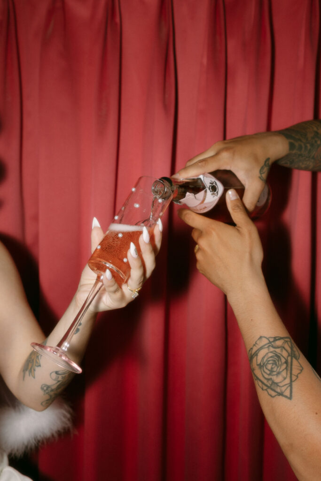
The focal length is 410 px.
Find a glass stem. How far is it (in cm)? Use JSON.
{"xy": [81, 314], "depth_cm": 41.9}
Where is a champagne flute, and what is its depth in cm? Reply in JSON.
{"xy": [115, 254], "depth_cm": 41.4}
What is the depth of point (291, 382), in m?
0.39
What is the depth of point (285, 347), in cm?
40.6
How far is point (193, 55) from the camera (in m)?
0.61
